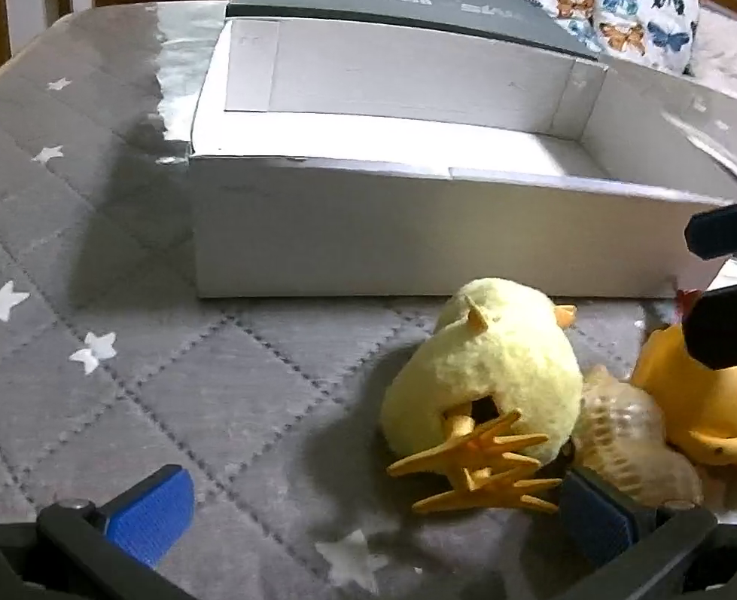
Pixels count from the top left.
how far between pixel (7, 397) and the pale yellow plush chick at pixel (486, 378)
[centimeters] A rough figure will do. They're about 17 cm apart.
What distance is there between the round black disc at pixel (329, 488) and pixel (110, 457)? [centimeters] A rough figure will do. I don't see any round black disc in this image.
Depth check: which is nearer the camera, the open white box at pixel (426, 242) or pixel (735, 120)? the open white box at pixel (426, 242)
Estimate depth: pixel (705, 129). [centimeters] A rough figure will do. 54 cm, roughly.
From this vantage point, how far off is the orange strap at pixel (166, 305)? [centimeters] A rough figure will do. I can't spot any orange strap.
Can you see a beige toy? yes
